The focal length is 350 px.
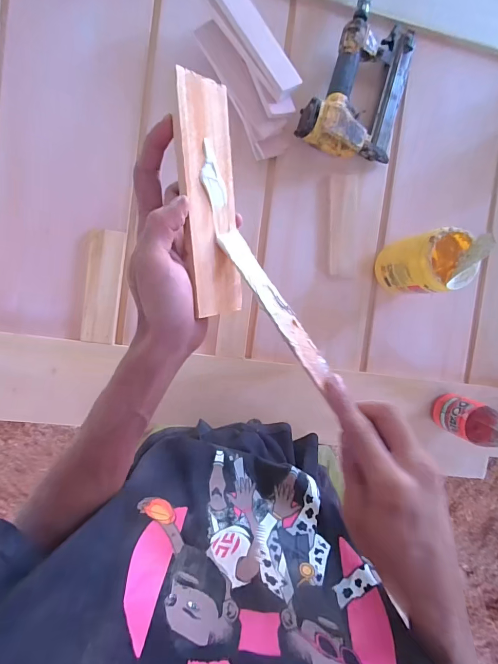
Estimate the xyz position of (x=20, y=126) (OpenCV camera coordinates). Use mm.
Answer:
(-345, -310, 530)

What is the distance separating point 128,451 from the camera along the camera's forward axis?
0.31 metres

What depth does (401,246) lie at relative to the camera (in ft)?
1.81

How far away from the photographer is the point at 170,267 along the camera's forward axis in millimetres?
247

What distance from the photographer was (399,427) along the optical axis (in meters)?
0.27

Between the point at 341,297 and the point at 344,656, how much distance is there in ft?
1.60

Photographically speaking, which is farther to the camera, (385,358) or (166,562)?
(385,358)

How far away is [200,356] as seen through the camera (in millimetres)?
588

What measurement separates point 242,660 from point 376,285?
1.846 feet

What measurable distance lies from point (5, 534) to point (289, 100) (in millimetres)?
654

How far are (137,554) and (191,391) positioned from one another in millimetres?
304

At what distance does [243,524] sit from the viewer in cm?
36.9

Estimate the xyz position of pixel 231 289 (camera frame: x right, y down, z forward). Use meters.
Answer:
(-0.015, -0.037, 0.304)

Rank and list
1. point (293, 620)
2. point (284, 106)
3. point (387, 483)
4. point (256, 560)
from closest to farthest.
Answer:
point (387, 483), point (293, 620), point (256, 560), point (284, 106)

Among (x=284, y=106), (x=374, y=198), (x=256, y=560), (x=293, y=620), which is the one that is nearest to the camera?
(x=293, y=620)

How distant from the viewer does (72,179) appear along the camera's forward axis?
568mm

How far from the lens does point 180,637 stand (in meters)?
0.24

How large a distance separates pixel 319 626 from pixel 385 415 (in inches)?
7.02

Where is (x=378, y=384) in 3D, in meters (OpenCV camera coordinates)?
(0.241, 0.097, 0.654)

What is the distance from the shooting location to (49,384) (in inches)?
22.47

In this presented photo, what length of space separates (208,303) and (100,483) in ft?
0.62

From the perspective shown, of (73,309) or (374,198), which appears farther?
(374,198)

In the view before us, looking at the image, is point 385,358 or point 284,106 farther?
point 385,358
